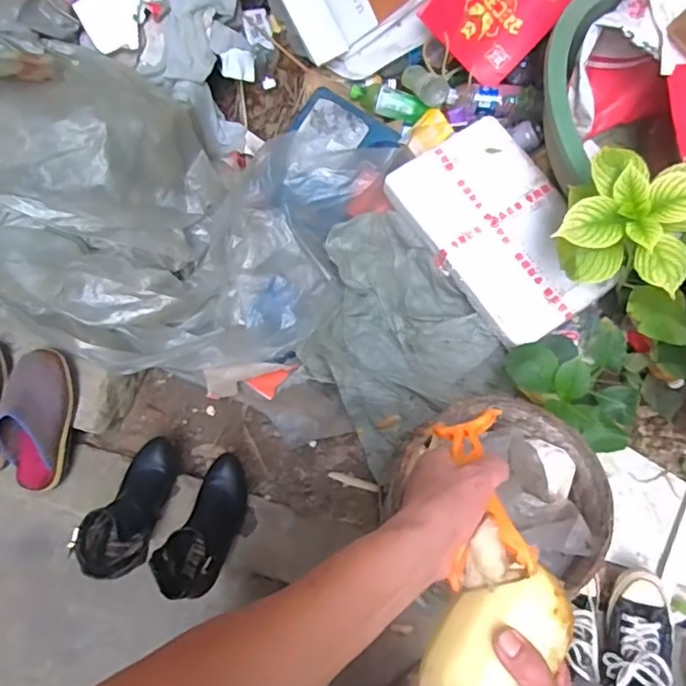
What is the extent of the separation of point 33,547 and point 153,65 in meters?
1.012

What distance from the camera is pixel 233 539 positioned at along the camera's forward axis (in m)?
1.048

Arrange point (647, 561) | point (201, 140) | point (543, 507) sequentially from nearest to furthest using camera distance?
point (543, 507), point (647, 561), point (201, 140)

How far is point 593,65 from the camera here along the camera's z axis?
1.128 metres

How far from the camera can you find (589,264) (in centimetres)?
88.9

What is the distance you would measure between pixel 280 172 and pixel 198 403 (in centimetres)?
49.1

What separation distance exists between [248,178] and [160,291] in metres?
0.300

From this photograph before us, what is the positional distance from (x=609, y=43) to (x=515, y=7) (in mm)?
200

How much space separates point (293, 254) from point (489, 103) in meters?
0.520

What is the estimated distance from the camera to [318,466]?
1113mm

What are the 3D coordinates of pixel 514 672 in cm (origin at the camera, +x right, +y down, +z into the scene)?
(10.9, 20.9, 38.1)

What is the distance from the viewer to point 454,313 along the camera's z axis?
115.7 centimetres

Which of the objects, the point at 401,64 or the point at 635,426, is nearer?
the point at 635,426

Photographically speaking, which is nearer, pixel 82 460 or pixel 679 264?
pixel 679 264

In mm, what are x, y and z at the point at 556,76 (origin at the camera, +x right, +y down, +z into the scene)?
(391, -488, 1056)

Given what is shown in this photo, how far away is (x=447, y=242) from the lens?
1.132 metres

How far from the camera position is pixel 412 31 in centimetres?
126.4

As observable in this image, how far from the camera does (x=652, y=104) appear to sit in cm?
113.8

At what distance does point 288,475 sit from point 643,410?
2.267ft

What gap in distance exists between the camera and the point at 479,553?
1.384 feet

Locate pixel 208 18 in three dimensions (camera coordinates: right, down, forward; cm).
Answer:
(-26.1, -63.2, 114.2)

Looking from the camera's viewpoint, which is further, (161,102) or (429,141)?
(429,141)

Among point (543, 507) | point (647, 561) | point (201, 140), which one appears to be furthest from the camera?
point (201, 140)
